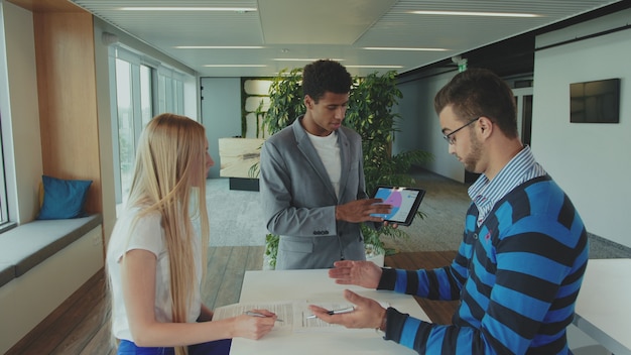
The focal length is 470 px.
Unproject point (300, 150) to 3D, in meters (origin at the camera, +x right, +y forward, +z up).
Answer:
(-0.07, 2.24, 0.13)

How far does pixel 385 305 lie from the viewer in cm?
152

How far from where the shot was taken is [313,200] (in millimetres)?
2234

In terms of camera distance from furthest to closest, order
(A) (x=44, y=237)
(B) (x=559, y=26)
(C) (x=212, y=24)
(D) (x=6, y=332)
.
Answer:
(B) (x=559, y=26)
(C) (x=212, y=24)
(A) (x=44, y=237)
(D) (x=6, y=332)

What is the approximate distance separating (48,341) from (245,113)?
9800 millimetres

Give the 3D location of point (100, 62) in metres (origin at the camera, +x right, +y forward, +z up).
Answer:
(-2.27, 4.98, 1.21)

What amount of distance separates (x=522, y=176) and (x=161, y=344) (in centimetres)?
109

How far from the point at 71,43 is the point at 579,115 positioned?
610 cm

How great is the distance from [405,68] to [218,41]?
16.3ft

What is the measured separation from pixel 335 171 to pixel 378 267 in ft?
2.53

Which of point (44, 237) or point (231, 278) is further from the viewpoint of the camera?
point (231, 278)

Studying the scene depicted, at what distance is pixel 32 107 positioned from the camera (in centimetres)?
449

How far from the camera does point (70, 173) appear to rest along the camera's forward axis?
4773mm

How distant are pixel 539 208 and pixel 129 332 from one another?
1.23m

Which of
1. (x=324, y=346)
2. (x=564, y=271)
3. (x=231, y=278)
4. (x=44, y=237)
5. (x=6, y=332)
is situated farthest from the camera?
(x=231, y=278)

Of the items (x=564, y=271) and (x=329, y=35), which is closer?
(x=564, y=271)

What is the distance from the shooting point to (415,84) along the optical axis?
14562 mm

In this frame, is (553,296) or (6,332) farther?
(6,332)

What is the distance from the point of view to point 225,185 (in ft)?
36.0

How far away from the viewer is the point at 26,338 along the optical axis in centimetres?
328

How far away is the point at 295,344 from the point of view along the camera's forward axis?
4.26 ft

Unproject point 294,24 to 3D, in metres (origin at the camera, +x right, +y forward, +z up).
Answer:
(-0.24, 5.54, 1.79)

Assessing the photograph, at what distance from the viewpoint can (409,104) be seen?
49.5ft
